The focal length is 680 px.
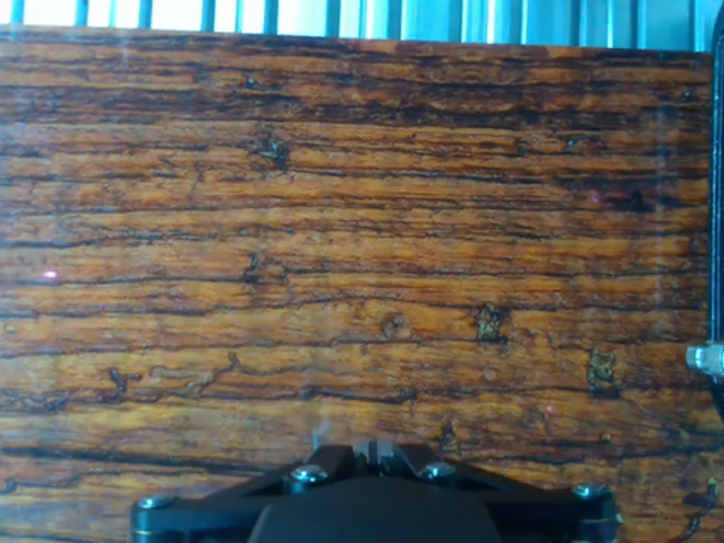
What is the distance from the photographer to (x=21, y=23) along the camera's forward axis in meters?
0.441

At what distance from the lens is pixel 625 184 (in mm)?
438

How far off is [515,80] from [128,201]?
10.20 inches

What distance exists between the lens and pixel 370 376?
0.430 m

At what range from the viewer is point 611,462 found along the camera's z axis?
16.84 inches

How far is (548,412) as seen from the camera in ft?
1.409

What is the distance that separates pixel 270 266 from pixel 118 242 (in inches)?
3.77

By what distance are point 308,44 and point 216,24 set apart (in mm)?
60

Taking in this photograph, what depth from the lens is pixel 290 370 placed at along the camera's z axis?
430 mm

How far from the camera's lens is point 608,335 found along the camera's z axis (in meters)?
0.432

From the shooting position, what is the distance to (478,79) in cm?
44.2

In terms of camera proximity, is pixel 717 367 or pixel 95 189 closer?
pixel 717 367

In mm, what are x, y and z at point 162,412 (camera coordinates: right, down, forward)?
(-123, 87, 428)

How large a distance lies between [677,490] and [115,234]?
0.389 m

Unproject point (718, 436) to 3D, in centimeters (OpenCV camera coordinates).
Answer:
(22.7, 10.5, 42.9)

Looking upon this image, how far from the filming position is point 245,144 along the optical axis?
1.437ft

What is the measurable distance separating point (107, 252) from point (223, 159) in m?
0.093

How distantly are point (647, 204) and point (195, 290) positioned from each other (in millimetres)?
295

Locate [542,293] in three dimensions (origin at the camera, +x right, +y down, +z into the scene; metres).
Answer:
(0.116, 0.014, 0.434)
